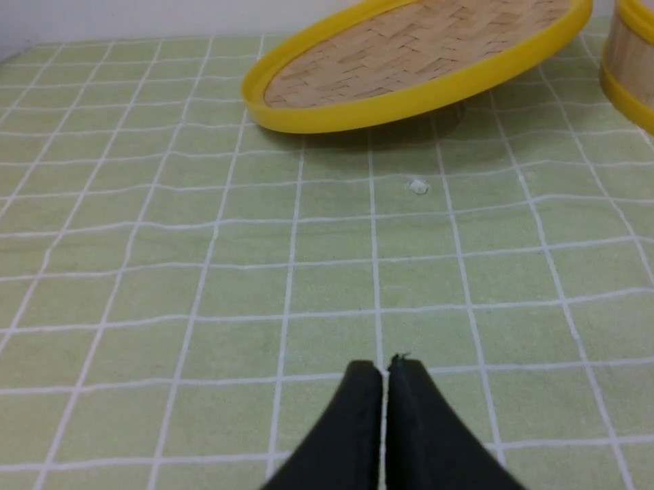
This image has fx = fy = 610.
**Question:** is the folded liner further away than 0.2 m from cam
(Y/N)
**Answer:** Can't see any folded liner

